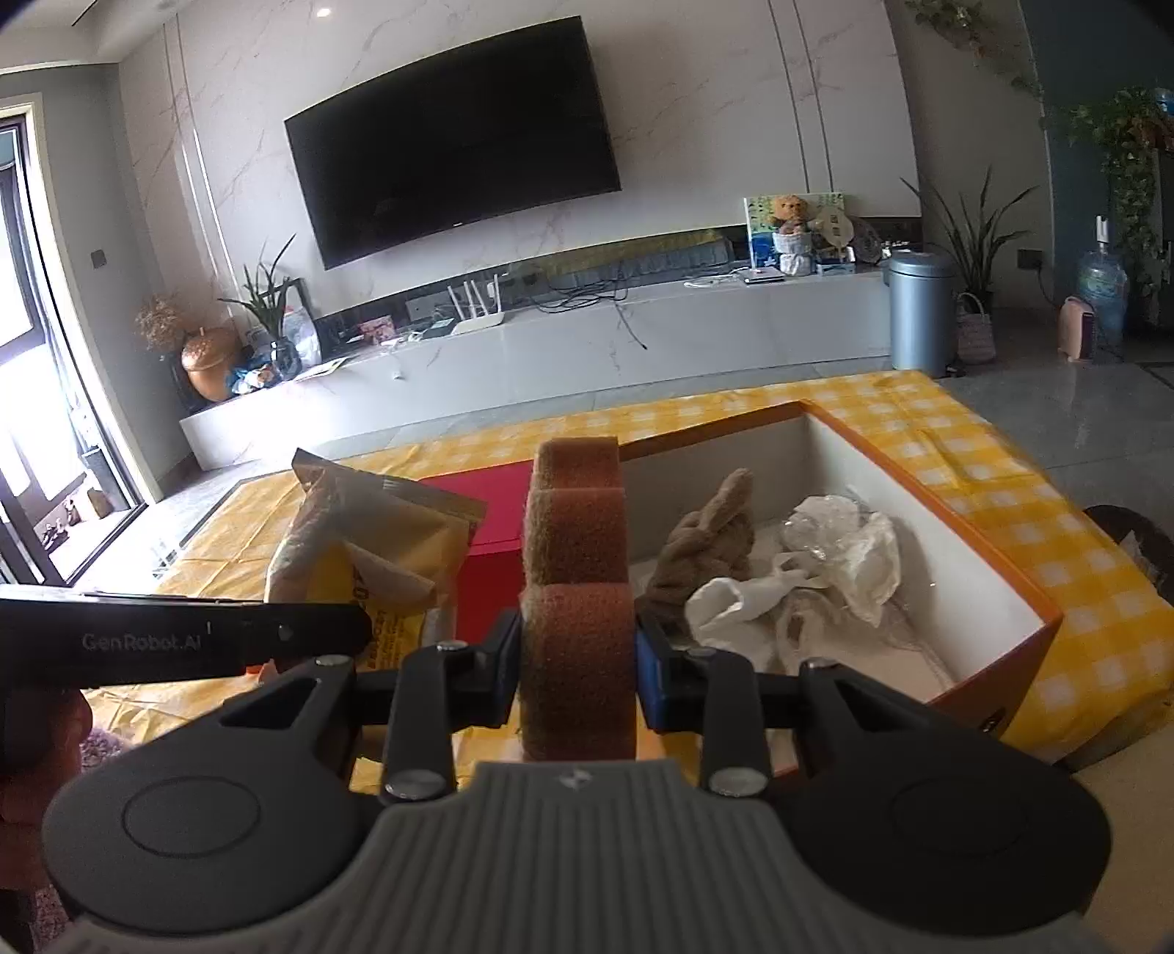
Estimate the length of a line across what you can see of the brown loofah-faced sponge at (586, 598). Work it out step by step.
Actual size ~ 2.7 cm
Edge pixels: (520, 600), (632, 598)
Apparent size = sqrt((632 - 520)**2 + (600 - 598)**2) = 112 px
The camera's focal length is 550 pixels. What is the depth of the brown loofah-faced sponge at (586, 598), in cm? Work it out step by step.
Depth = focal length * actual size / apparent size = 550 * 2.7 / 112 = 13.3 cm
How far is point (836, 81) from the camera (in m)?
1.364
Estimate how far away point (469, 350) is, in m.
1.817
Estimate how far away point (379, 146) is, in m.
1.565
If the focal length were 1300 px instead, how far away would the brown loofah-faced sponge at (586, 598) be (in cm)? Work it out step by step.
Depth = focal length * actual size / apparent size = 1300 * 2.7 / 112 = 31.3 cm
